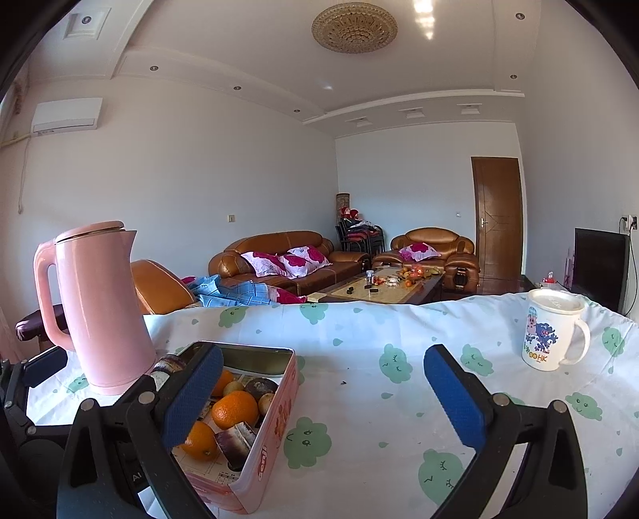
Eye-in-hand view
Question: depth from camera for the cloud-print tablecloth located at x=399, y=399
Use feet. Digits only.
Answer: 0.8

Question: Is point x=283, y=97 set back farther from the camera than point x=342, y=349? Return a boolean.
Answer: True

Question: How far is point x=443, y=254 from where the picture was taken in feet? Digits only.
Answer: 10.9

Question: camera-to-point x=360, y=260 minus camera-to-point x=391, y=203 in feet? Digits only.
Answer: -2.3

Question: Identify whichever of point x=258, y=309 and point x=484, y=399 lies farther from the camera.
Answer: point x=258, y=309

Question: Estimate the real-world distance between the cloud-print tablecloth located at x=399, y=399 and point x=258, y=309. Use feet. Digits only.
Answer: 0.9

